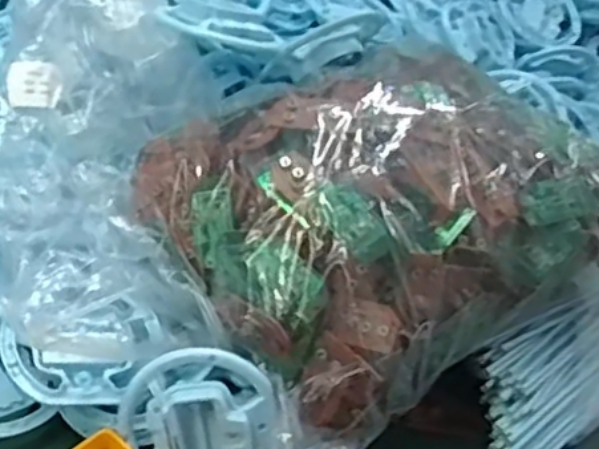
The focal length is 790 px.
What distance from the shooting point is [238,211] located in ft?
1.709

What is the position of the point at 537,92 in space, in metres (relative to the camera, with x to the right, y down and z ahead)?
(0.211, -0.117, 0.728)

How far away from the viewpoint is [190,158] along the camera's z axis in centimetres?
54.7

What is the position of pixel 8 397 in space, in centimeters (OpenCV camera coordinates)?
(-20.0, 11.9, 52.4)

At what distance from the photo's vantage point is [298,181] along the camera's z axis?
518 mm

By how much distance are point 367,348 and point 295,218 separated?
0.306 ft

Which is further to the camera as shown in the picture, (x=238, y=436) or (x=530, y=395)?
(x=530, y=395)

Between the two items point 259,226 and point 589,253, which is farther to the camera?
point 589,253

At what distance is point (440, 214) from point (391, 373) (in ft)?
0.358

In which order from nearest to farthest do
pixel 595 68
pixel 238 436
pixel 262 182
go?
pixel 238 436, pixel 262 182, pixel 595 68

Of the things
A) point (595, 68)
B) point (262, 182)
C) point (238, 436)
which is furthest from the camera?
point (595, 68)

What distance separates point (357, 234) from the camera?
19.42 inches

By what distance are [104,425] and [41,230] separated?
13.8cm

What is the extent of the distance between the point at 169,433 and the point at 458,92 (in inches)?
12.62

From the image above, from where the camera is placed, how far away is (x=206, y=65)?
0.654m

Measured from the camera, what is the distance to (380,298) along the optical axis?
1.636 feet

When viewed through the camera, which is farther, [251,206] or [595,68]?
[595,68]

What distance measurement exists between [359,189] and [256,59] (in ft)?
0.691

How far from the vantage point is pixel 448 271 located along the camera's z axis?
20.21 inches

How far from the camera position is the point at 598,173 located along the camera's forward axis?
58.4 centimetres

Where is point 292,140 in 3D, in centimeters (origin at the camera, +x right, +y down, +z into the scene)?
(-0.5, -5.6, 53.4)

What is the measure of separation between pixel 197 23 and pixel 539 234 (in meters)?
0.290

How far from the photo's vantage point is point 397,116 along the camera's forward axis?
55.0 centimetres
